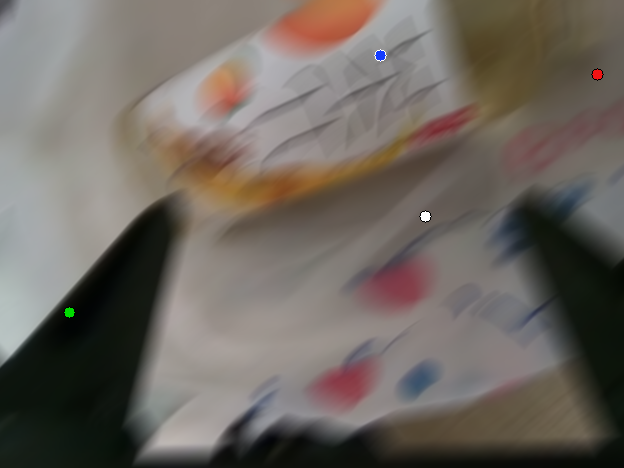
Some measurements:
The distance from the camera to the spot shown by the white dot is 164 millimeters.
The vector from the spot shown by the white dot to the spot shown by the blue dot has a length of 67 millimeters.
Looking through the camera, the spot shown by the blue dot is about 122 millimeters away.
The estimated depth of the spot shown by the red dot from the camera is 147 millimeters.
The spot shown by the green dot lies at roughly 77 millimeters from the camera.
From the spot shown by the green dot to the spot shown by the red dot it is 175 millimeters.
